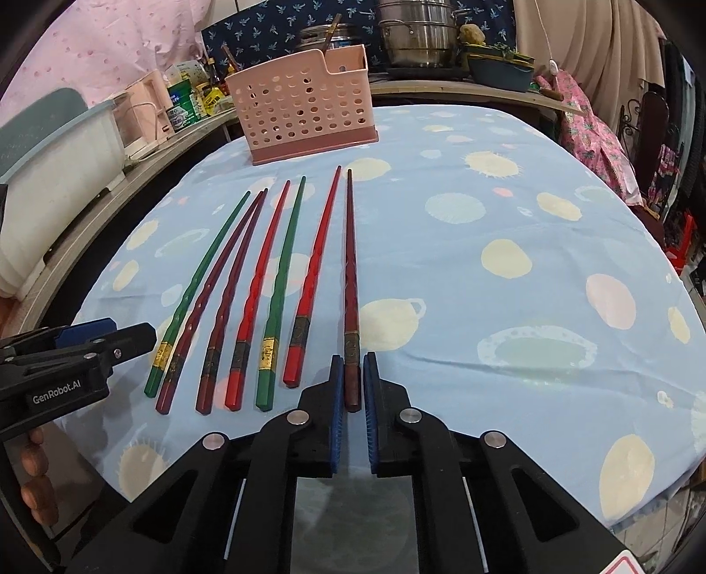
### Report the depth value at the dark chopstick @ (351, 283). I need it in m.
Approximately 0.164 metres

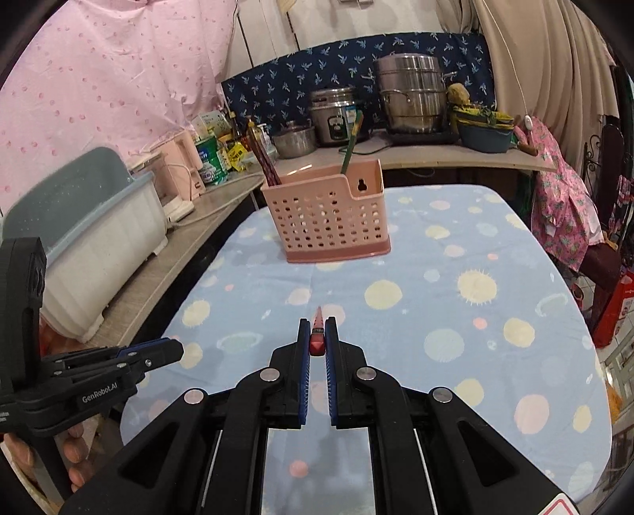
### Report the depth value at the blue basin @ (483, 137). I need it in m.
Approximately 0.615 metres

